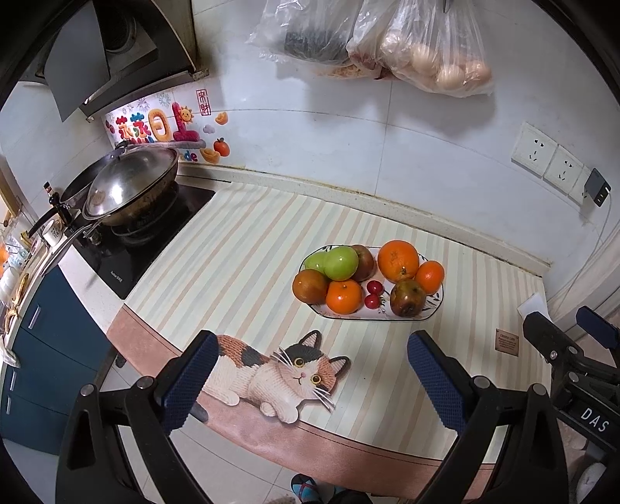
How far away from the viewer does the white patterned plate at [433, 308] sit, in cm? 38.5 centimeters
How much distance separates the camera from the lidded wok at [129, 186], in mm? 418 millimeters
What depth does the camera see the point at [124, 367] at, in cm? 100.1 centimeters
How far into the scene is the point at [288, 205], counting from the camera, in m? 0.593 meters
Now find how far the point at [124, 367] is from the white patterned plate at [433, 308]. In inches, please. 62.2 inches
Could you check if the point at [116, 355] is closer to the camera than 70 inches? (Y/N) Y
